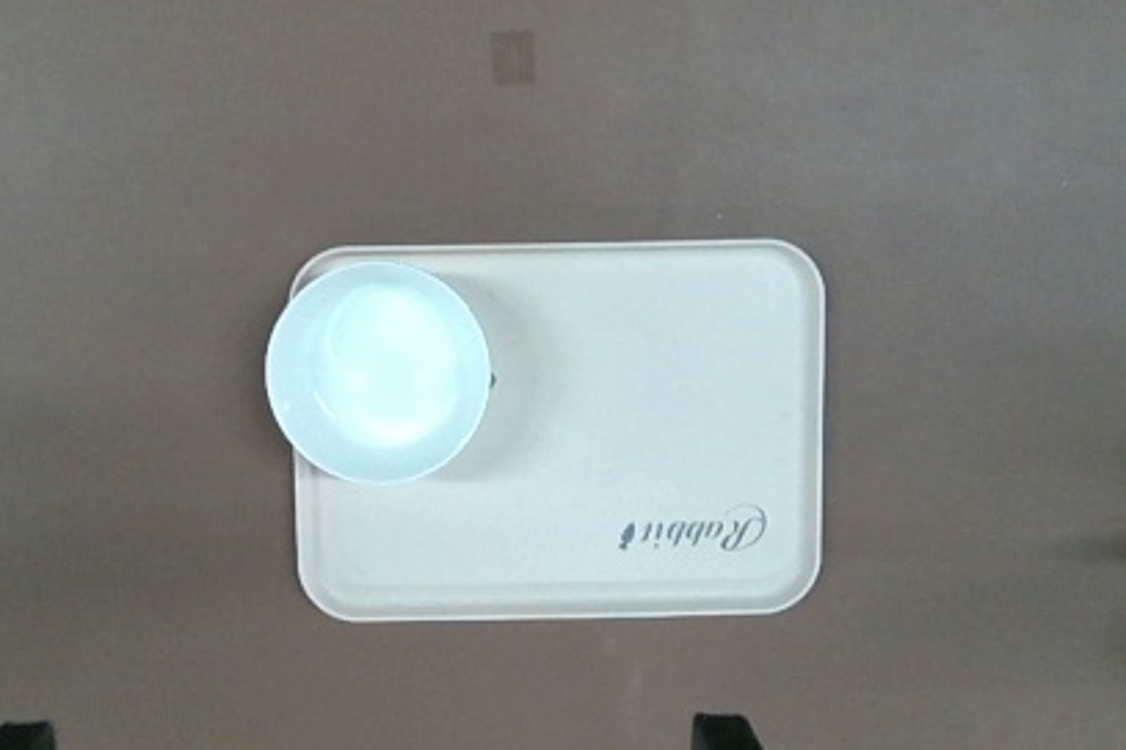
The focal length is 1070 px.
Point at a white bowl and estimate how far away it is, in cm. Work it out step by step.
Position in the image: (379, 376)
Opposite edges: (266, 373), (489, 373)
Size in the image = 489 − 266 = 223 px
True size ≈ 11.9 cm
Depth = focal length × true size / size in the image = 1070 × 11.9 / 223 = 57.1 cm
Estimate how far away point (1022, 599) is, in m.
0.632
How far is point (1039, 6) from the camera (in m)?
0.599
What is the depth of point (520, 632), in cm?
63.5
